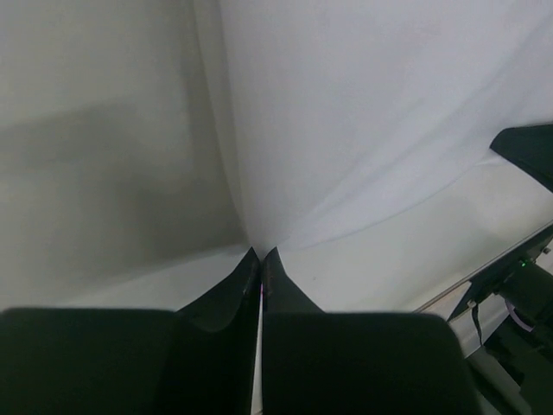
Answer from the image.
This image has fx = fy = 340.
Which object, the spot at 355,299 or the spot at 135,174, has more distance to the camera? the spot at 355,299
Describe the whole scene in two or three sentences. A dark two-fingered gripper reaches up from the bottom of the view, with its tips together at the edge of a piece of white fabric. The fabric hangs or drapes over a pale surface with soft shadows on the left. Another dark pointed tip touches the fabric at the right edge, and dark equipment with a cable is visible at the lower right.
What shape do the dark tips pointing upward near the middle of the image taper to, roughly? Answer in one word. Triangle
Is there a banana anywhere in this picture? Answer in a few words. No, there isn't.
